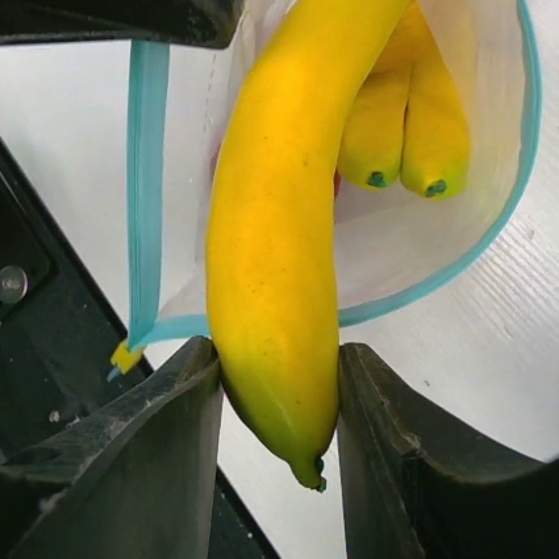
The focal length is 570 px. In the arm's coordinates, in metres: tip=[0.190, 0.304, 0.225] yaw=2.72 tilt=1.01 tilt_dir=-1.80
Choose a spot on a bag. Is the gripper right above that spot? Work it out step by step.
Bag: at (395, 249)
Going straight down, the gripper lands at: (279, 349)
Gap right in the picture: about 0.007 m
Gap up in the picture: about 0.061 m
Picture right, in the arm's axes = (cos(yaw), sin(yaw)) = (cos(2.72), sin(2.72)) = (-0.912, 0.409)
Picture up, in the arm's axes = (-sin(yaw), cos(yaw)) = (-0.409, -0.912)
Move = gap right * picture right + gap up * picture up = 0.007 * (-0.912, 0.409) + 0.061 * (-0.409, -0.912) = (-0.031, -0.053) m
Goal = tip + move = (0.190, 0.304) + (-0.031, -0.053) = (0.159, 0.251) m
Length of the move = sqrt((-0.031)^2 + (-0.053)^2) = 0.061 m
Lined up (within 0.02 m)? 0.061 >= 0.02, so no
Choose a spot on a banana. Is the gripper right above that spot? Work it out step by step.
Banana: at (275, 230)
Going straight down, the gripper lands at: (279, 349)
Gap right in the picture: about 0.003 m
Gap up in the picture: about 0.030 m
Picture right, in the arm's axes = (cos(yaw), sin(yaw)) = (cos(2.72), sin(2.72)) = (-0.912, 0.409)
Picture up, in the arm's axes = (-sin(yaw), cos(yaw)) = (-0.409, -0.912)
Move = gap right * picture right + gap up * picture up = 0.003 * (-0.912, 0.409) + 0.030 * (-0.409, -0.912) = (-0.015, -0.026) m
Goal = tip + move = (0.190, 0.304) + (-0.015, -0.026) = (0.175, 0.278) m
Length of the move = sqrt((-0.015)^2 + (-0.026)^2) = 0.030 m
Lined up (within 0.02 m)? 0.030 >= 0.02, so no
